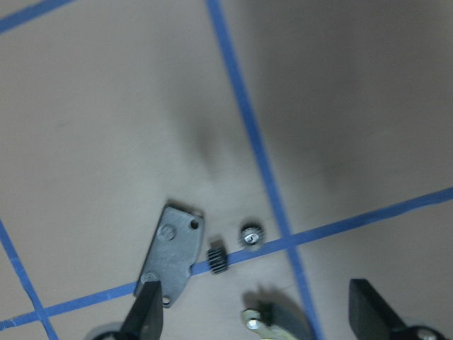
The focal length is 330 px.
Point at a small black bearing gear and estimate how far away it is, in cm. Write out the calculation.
Location: (216, 254)
Edge pixels: (213, 247), (222, 272)
Apparent size = sqrt((222 - 213)^2 + (272 - 247)^2) = 27 px
Actual size: about 2.3 cm
Distance from the camera = focal length * actual size / apparent size = 330 * 2.3 / 27 = 28.1 cm
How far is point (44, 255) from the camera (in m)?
0.296
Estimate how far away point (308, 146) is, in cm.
26.1
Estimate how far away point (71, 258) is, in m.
0.295
